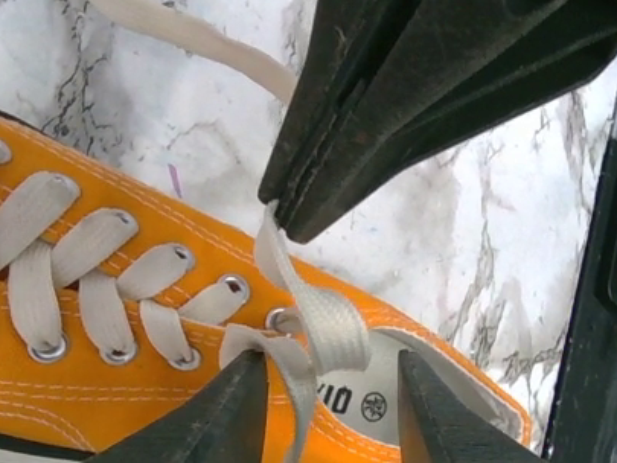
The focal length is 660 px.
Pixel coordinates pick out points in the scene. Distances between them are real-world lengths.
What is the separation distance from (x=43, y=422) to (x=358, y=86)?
11.8 centimetres

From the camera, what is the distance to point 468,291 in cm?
31.6

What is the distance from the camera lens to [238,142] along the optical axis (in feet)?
0.845

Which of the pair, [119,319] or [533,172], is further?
[533,172]

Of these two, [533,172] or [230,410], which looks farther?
[533,172]

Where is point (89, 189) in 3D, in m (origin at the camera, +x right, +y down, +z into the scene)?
(-0.056, -0.010, 0.175)

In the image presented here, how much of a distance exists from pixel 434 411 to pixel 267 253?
0.063 metres

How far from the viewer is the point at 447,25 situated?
0.324 feet

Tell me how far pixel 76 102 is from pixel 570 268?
0.273m

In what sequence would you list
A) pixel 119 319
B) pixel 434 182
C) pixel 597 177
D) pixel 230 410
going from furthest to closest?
1. pixel 597 177
2. pixel 434 182
3. pixel 119 319
4. pixel 230 410

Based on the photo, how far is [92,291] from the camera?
167 mm

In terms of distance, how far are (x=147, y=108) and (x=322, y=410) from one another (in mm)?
121

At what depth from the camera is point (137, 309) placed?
170 mm

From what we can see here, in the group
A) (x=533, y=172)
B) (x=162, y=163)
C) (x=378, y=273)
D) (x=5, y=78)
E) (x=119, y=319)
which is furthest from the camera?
(x=533, y=172)

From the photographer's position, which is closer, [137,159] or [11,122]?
[11,122]

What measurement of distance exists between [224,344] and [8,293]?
0.173 feet

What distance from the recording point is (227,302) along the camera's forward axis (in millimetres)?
177

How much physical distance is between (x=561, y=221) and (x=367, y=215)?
0.471ft

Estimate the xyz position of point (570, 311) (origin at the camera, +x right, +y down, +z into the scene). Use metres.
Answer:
(0.149, 0.045, 0.362)

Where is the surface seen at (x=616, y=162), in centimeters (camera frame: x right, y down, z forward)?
(19.7, -4.4, 41.0)

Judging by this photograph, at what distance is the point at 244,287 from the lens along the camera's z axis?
181 mm

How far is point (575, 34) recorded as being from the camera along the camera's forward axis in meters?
0.119

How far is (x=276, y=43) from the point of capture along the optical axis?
0.904ft
